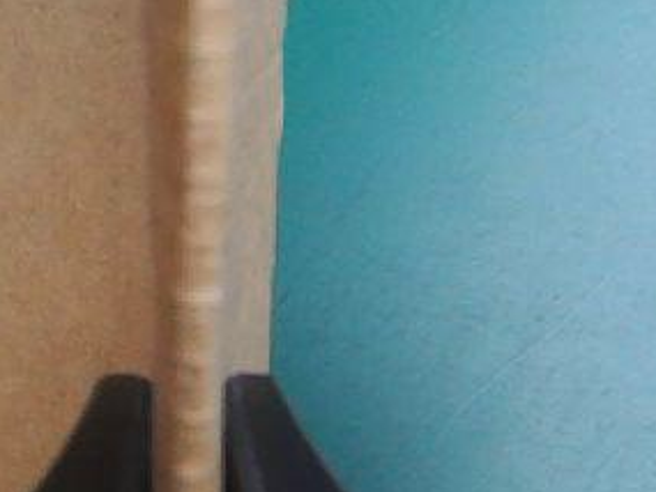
Input: What's the distance from my viewpoint to the spot at pixel (334, 139)?
a: 8.2 inches b: 3.8 inches c: 17.5 inches d: 37.5 inches
Output: c: 17.5 inches
Input: What's the range from the camera to the spot at pixel (436, 403)?
a: 16.0 inches b: 8.2 inches c: 61.3 inches d: 31.3 inches
Output: a: 16.0 inches
Input: Estimate how far from the lens the spot at pixel (390, 3) is.
a: 18.2 inches b: 62.8 inches c: 33.8 inches
Output: a: 18.2 inches
Input: How far is the spot at pixel (387, 421) from me, looking through this camera?
a: 9.7 inches b: 16.0 inches c: 3.5 inches d: 5.8 inches
Output: b: 16.0 inches
Input: i need the depth for the spot at pixel (323, 371)
a: 16.4 inches b: 25.4 inches
Output: a: 16.4 inches
Input: the depth at the spot at pixel (558, 359)?
a: 16.1 inches b: 27.5 inches
Output: a: 16.1 inches
